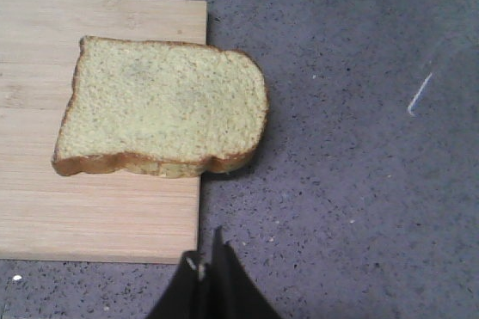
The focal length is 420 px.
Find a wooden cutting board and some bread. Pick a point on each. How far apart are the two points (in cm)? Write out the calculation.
Wooden cutting board: at (3, 50), depth ~ 34.6 cm
Bread: at (174, 110), depth ~ 29.7 cm
Difference across the image ~ 15.1 cm
Depth difference = 34.6 - 29.7 = 4.9 cm
Total distance = sqrt(difference across the image**2 + depth difference**2) = sqrt(15.1**2 + 4.9**2) = 15.9 cm
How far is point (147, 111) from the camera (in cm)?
29.6
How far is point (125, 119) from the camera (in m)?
0.293
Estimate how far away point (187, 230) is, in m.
0.268
